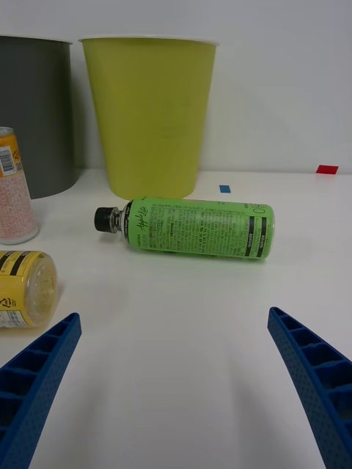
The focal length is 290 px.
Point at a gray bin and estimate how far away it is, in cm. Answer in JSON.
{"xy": [33, 114], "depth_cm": 42.0}
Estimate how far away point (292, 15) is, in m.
0.475
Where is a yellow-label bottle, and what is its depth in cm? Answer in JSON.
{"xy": [24, 287], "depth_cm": 21.6}
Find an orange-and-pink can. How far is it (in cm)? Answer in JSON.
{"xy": [15, 194], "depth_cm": 33.3}
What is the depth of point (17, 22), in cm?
48.2
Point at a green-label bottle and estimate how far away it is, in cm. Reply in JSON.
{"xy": [193, 226], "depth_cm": 31.3}
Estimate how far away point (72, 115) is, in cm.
50.4
